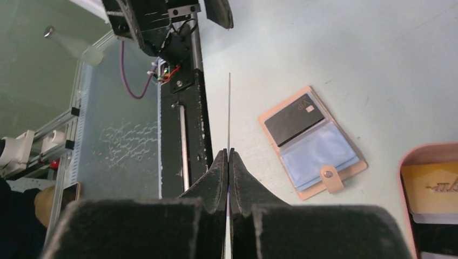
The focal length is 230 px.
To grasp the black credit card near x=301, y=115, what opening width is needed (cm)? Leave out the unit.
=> 5.1
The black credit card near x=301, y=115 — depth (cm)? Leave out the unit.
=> 37.4
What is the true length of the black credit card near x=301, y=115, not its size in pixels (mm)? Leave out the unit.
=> 85
